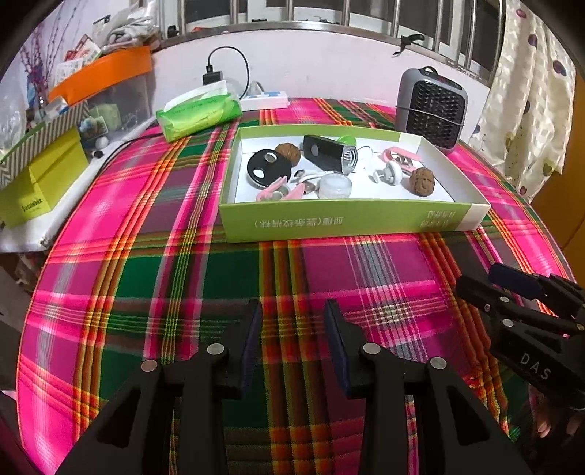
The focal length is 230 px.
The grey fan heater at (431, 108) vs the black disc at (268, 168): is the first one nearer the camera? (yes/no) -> no
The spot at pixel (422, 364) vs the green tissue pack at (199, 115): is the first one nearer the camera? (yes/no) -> yes
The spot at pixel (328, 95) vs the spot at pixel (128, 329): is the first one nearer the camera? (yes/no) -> no
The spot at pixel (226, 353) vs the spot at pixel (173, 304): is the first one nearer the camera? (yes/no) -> yes
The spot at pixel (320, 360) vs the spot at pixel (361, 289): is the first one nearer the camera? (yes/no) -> yes
